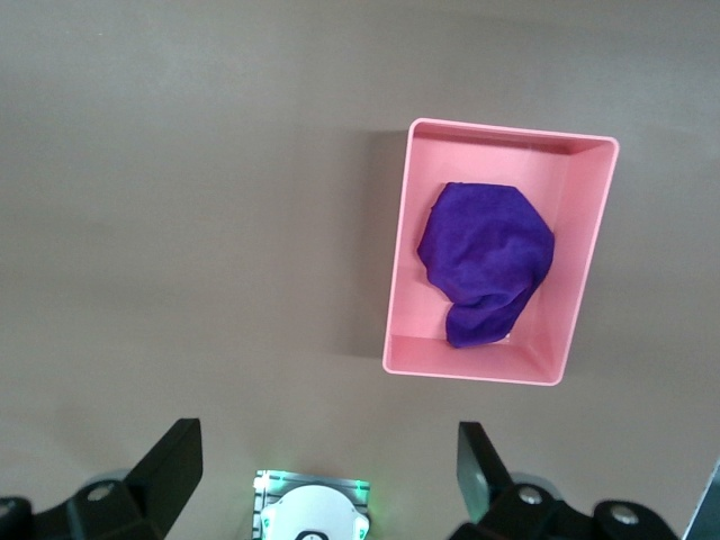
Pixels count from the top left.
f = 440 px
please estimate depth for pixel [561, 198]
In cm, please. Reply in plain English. It's roughly 60.2 cm from the lens.
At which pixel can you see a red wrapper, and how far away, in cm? I don't see any red wrapper in this image.
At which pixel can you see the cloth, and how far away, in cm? [486, 259], 59.7 cm
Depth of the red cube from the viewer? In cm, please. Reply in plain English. This photo doesn't show any red cube.
